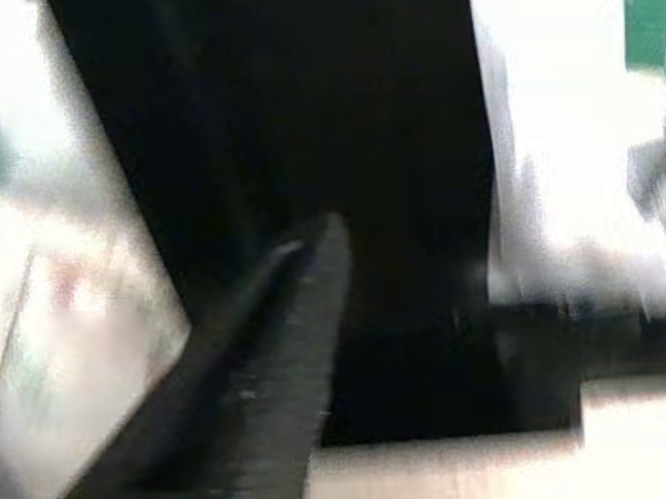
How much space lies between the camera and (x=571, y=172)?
0.185m

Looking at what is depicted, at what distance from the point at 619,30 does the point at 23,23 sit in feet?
0.392

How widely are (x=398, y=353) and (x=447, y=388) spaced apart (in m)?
0.018

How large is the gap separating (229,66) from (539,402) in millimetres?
105

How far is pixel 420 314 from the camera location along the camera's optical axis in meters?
0.221

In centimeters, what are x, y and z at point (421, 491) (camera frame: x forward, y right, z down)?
(27.7, 3.0, 8.1)

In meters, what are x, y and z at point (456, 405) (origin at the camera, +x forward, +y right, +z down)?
(0.197, 0.030, 0.037)

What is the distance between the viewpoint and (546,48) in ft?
0.555

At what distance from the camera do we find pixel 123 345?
0.229 m

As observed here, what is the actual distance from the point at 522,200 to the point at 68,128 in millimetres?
100

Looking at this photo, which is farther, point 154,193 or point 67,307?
point 67,307

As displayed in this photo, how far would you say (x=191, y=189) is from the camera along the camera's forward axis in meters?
0.196

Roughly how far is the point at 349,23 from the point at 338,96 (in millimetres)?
17

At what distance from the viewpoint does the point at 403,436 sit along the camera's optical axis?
194 millimetres

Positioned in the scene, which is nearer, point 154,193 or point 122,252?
point 154,193

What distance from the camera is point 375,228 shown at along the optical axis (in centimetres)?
21.1

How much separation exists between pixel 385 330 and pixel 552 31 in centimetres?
9.1

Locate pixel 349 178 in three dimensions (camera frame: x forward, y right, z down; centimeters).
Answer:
(20.5, 0.5, -1.7)

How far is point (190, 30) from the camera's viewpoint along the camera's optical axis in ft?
0.624

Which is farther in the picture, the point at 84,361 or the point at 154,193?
the point at 84,361

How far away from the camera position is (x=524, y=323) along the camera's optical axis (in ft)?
0.698
